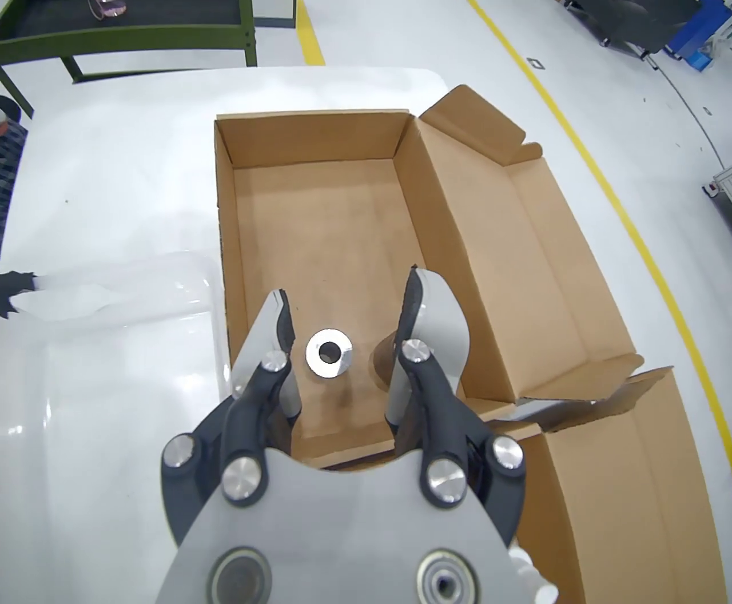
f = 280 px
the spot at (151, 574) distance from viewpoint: 19.5 centimeters
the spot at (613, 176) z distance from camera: 148.5 centimeters
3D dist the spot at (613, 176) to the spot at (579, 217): 56.7 centimeters
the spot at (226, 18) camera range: 68.1 centimeters
